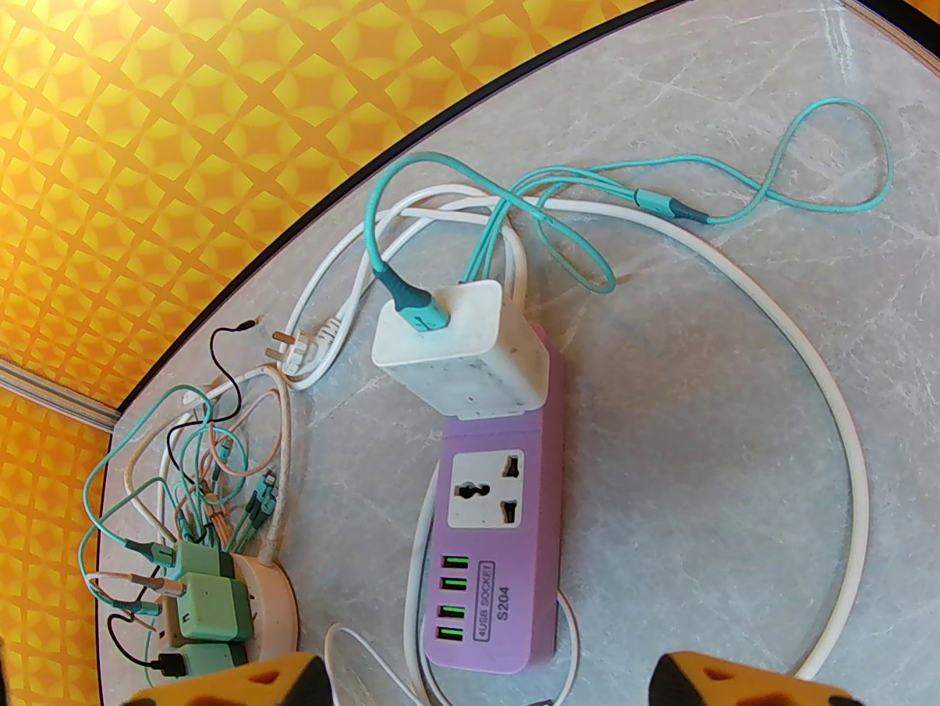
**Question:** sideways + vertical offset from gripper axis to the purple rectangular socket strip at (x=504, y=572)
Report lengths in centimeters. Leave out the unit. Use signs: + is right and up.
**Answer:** [1.0, -6.7]

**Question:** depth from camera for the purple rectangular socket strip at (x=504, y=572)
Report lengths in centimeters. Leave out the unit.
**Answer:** 20.4

